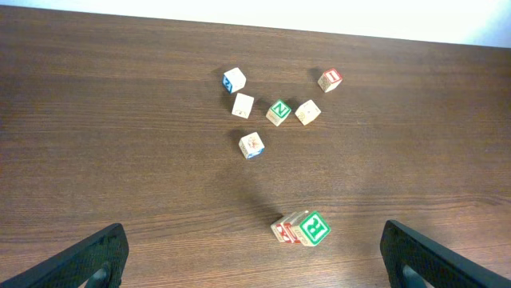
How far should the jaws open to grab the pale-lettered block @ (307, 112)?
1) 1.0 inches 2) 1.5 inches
2
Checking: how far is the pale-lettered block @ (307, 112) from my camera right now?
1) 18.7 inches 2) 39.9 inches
1
